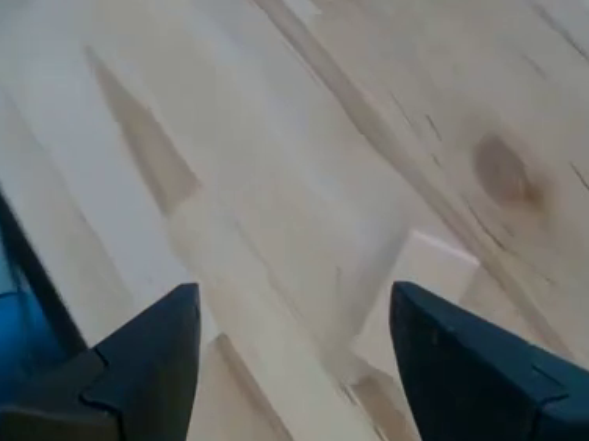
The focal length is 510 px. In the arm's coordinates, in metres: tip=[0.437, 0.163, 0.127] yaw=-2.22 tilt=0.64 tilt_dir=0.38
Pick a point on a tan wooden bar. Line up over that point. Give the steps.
Tan wooden bar: pixel (434, 265)
Where the gripper would land: (431, 251)
Error right in the picture ≈ 0.002 m
Error up in the picture ≈ -0.005 m
Picture right, in the arm's axes = (cos(yaw), sin(yaw)) = (cos(-2.22), sin(-2.22)) = (-0.605, -0.797)
Picture up, in the arm's axes = (-sin(yaw), cos(yaw)) = (0.797, -0.605)
Move = error right × picture right + error up × picture up = 0.002 × (-0.605, -0.797) + (-0.005) × (0.797, -0.605) = (-0.005, 0.001) m
Target = tip + move = (0.437, 0.163) + (-0.005, 0.001) = (0.432, 0.164) m
Distance to move = √((-0.005)² + 0.001²) = 0.005 m
Lined up already (within 0.02 m)? 0.005 < 0.02, so yes
